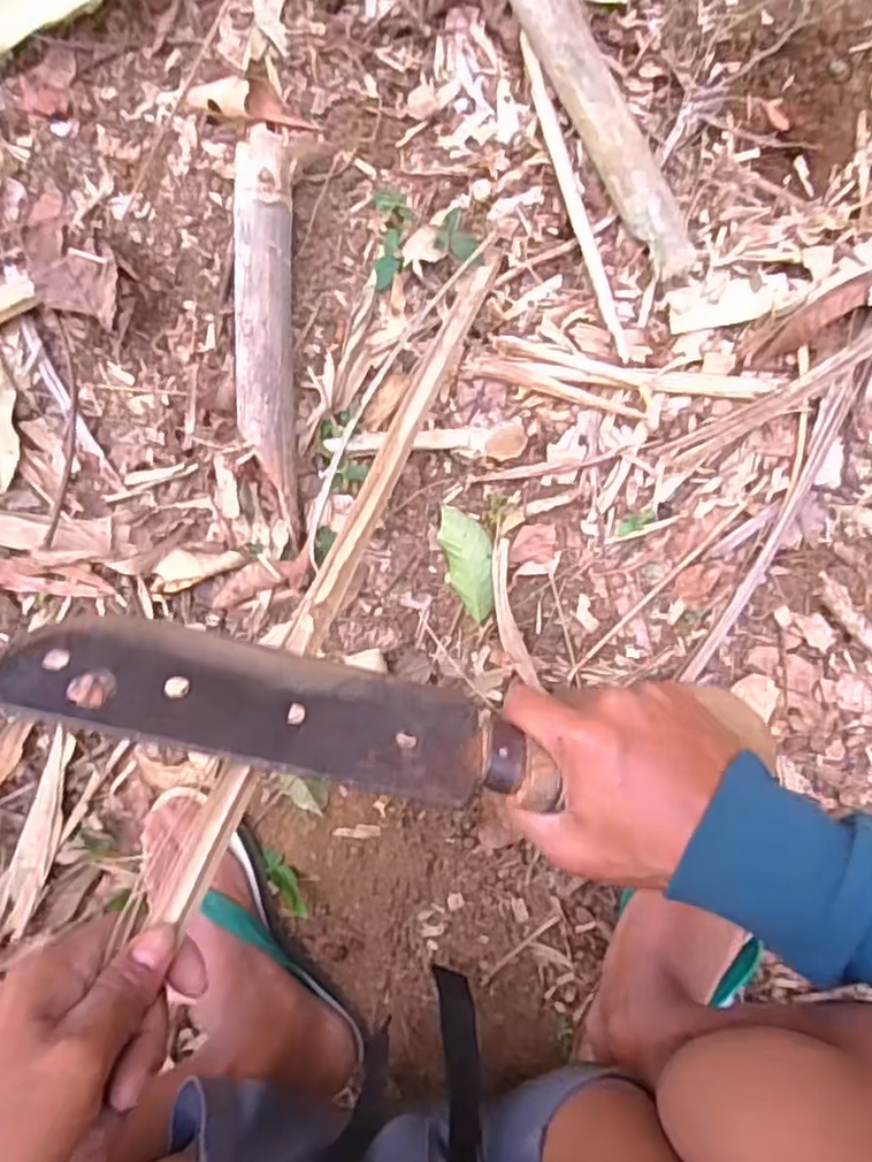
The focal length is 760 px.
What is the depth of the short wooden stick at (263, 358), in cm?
54.6
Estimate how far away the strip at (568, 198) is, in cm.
51.5
